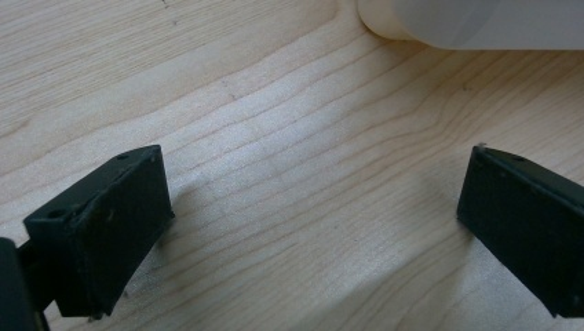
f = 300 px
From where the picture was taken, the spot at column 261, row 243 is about 99 millimetres away.
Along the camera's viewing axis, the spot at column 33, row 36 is 122 millimetres out.
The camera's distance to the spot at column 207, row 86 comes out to 117 millimetres.
